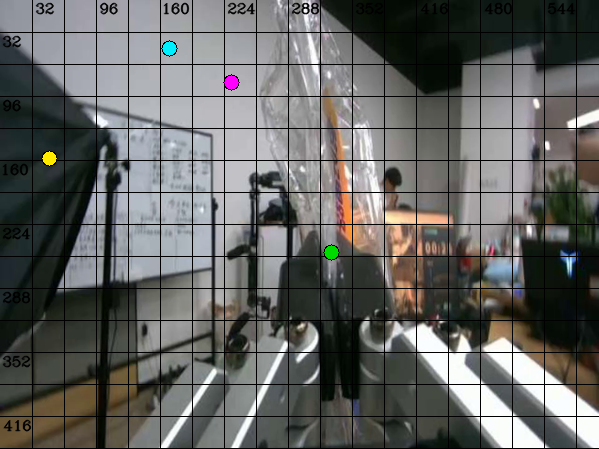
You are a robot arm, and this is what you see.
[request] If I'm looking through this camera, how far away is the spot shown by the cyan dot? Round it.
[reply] 203 cm
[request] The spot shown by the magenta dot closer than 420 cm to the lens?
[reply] Yes
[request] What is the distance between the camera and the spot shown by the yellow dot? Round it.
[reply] 66 cm
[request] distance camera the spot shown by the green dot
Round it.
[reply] 12 cm
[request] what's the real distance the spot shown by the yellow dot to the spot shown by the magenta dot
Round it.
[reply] 187 cm
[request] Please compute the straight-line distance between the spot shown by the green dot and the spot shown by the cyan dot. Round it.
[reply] 229 cm
